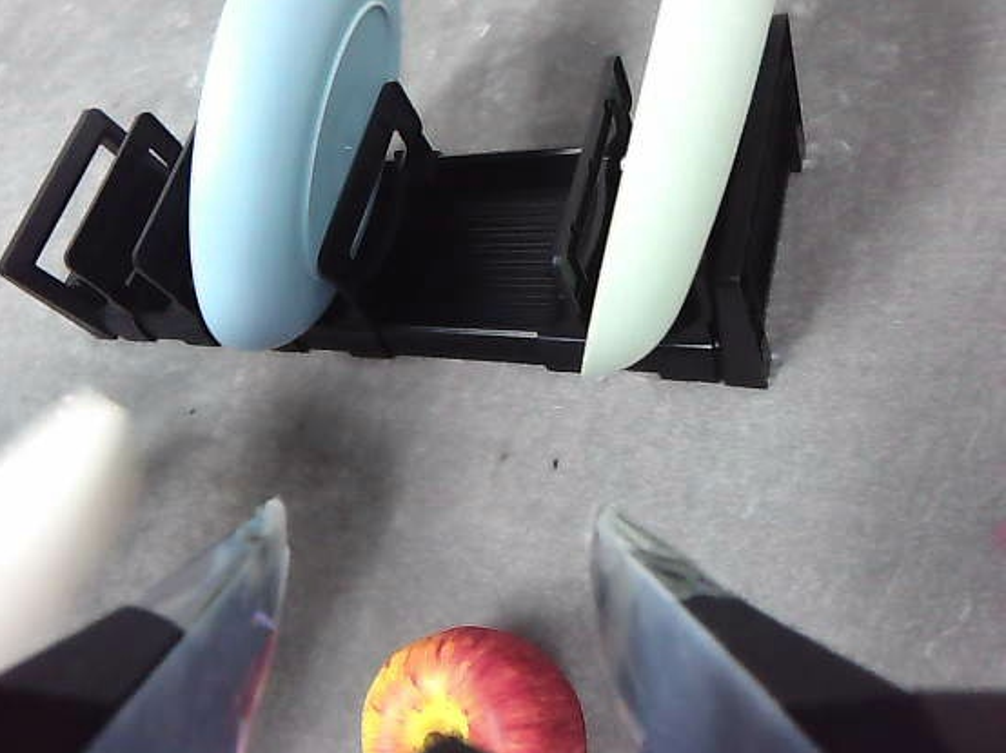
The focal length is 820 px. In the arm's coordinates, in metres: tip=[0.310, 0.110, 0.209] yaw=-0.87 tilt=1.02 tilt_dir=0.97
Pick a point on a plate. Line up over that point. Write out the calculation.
Plate: at (305, 49)
Where the gripper would land: (655, 744)
Offset right in the image ~ -0.061 m
Offset up in the image ~ 0.197 m
Image right, in the arm's axes = (cos(yaw), sin(yaw)) = (cos(-0.87), sin(-0.87)) = (0.645, -0.764)
Image up, in the arm's axes = (-sin(yaw), cos(yaw)) = (0.764, 0.645)
Move = offset right * image right + offset up * image up = -0.061 * (0.645, -0.764) + 0.197 * (0.764, 0.645) = (0.111, 0.174) m
Target = tip + move = (0.310, 0.110) + (0.111, 0.174) = (0.421, 0.284) m
Distance to move = sqrt(0.111**2 + 0.174**2) = 0.206 m
Lined up before the move (within 0.02 m)? 0.206 >= 0.02, so no
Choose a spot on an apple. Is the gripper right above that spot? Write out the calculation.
Apple: at (480, 684)
Where the gripper would land: (655, 744)
Offset right in the image ~ -0.041 m
Offset up in the image ~ 0.009 m
Image right, in the arm's axes = (cos(yaw), sin(yaw)) = (cos(-0.87), sin(-0.87)) = (0.645, -0.764)
Image up, in the arm's axes = (-sin(yaw), cos(yaw)) = (0.764, 0.645)
Move = offset right * image right + offset up * image up = -0.041 * (0.645, -0.764) + 0.009 * (0.764, 0.645) = (-0.020, 0.037) m
Target = tip + move = (0.310, 0.110) + (-0.020, 0.037) = (0.290, 0.147) m
Distance to move = sqrt((-0.020)**2 + 0.037**2) = 0.042 m
Lined up (within 0.02 m)? 0.042 >= 0.02, so no
